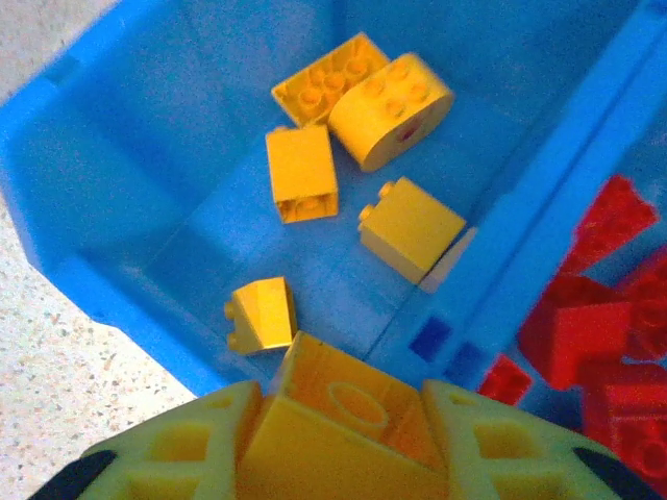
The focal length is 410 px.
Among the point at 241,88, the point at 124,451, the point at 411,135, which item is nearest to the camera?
the point at 124,451

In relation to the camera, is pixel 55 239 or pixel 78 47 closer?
pixel 78 47

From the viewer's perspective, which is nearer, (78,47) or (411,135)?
(78,47)

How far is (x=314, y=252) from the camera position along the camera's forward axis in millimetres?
226

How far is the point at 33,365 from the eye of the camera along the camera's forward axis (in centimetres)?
21.6

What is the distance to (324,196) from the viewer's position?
0.719ft

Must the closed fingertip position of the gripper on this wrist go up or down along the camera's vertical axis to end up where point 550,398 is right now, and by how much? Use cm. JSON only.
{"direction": "down", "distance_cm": 3.5}

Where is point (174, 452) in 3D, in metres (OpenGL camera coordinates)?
(-0.026, -0.032, -0.064)

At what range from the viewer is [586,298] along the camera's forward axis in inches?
7.24

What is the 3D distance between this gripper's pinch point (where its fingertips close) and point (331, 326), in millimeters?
122

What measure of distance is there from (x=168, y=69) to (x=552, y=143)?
5.54 inches

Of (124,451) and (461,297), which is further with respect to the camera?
(461,297)

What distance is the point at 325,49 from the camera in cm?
24.4

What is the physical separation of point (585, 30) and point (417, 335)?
15.7 centimetres

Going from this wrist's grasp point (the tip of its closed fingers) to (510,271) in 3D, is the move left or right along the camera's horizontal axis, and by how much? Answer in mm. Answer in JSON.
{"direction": "right", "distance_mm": 46}

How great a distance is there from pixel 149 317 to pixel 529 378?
0.168 meters

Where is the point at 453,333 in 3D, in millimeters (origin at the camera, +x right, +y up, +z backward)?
(31, -21, -105)

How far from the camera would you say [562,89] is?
191mm

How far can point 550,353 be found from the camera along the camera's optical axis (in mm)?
177

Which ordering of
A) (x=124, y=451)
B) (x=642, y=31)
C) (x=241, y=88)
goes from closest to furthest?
(x=124, y=451)
(x=642, y=31)
(x=241, y=88)

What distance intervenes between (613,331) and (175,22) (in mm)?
214

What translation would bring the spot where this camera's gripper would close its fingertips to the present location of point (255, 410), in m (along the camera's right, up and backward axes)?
(-0.017, 0.004, 0.015)

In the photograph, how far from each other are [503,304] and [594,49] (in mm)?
135

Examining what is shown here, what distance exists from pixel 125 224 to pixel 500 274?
0.167 m

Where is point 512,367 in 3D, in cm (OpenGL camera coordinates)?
(8.0, -5.1, -18.4)

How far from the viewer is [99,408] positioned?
0.209m

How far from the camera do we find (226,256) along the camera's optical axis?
0.227 m
